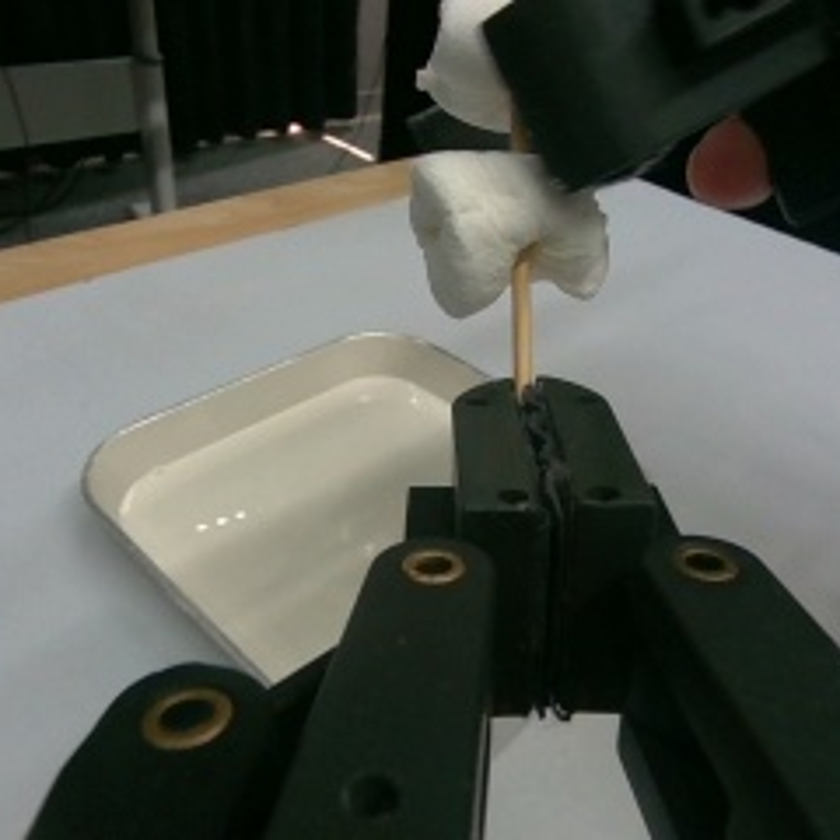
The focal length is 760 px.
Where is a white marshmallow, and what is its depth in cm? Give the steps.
Pixel: (491, 208)
Endpoints: (417, 241), (600, 211)
Span in pixels = √((600 - 417)² + (241 - 211)²) = 185 px
Actual span ≈ 2.2 cm
Distance = focal length · actual span / span in pixels = 760 · 2.2 / 185 = 9.0 cm
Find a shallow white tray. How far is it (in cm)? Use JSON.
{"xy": [246, 488], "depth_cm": 26.4}
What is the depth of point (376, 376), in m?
0.326
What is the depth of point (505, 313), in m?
0.391
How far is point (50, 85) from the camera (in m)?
1.506
